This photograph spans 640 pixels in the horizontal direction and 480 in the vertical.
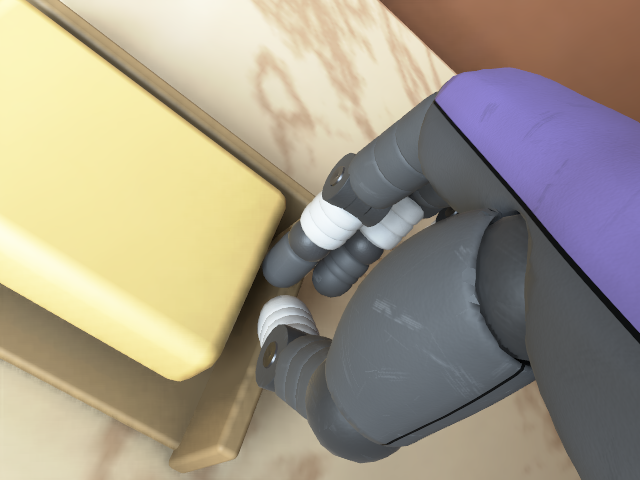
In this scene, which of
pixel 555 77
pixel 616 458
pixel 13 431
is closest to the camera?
pixel 616 458

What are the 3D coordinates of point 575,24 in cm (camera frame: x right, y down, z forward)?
(18.2, -15.3, 40.9)

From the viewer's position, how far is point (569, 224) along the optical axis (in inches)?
2.80

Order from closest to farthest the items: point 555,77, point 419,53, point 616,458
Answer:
1. point 616,458
2. point 419,53
3. point 555,77

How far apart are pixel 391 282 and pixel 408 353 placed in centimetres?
1.1

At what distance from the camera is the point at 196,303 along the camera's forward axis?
156mm

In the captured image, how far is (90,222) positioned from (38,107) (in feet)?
0.113

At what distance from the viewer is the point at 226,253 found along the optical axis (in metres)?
0.169

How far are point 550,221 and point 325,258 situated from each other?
12.1 centimetres

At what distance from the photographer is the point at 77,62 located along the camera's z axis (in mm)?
165

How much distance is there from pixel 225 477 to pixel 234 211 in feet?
0.284

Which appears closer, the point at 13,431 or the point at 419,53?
the point at 13,431

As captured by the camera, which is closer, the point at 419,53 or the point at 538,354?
the point at 538,354

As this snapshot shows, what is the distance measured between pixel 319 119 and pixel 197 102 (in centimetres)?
6.9

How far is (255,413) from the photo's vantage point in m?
0.203

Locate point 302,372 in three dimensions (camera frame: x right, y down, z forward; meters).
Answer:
(-0.004, 0.029, 0.125)

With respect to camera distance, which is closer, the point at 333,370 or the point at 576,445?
the point at 576,445

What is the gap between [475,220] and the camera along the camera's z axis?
0.086m

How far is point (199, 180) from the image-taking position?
17.4 cm

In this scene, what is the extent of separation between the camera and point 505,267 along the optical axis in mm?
80

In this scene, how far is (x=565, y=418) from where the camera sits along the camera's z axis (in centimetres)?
6.9

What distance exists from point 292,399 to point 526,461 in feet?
0.654

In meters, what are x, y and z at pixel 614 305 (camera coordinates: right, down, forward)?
(0.031, 0.007, 0.061)
